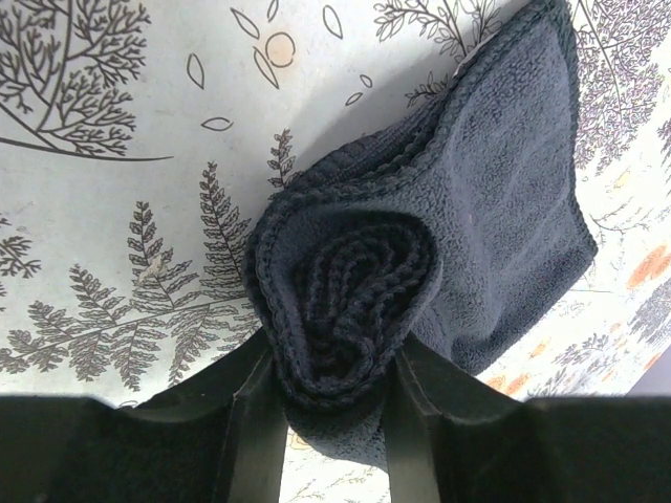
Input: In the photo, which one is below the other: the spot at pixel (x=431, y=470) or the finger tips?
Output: the spot at pixel (x=431, y=470)
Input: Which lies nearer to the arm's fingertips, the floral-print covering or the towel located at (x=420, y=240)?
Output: the towel
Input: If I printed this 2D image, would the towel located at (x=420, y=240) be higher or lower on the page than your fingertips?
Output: higher
